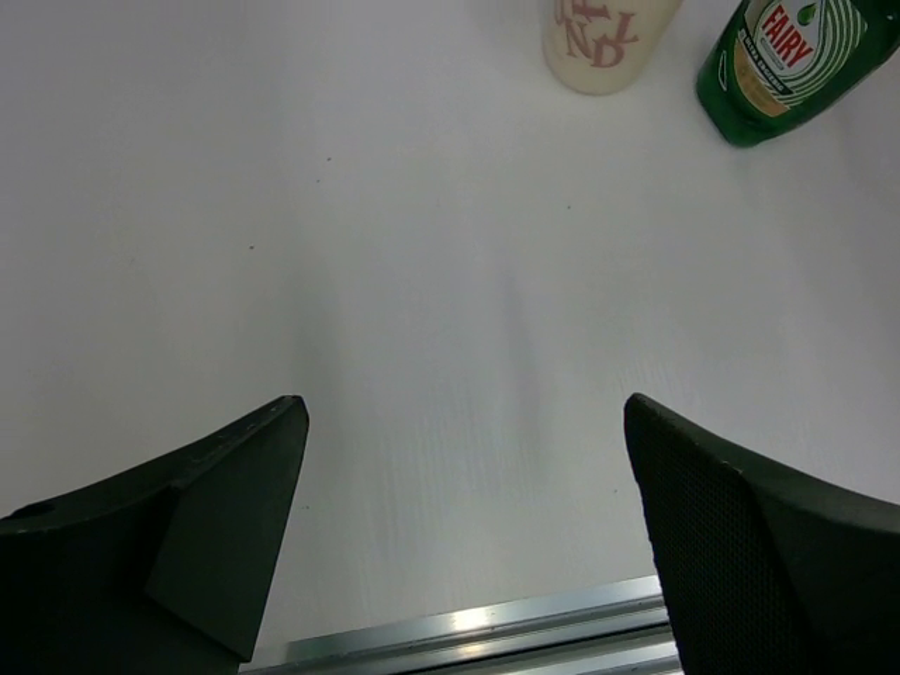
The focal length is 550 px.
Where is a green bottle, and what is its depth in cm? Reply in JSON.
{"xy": [785, 56], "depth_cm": 32.8}
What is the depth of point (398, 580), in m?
0.35
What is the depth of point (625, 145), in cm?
39.9
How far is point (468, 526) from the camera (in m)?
0.36
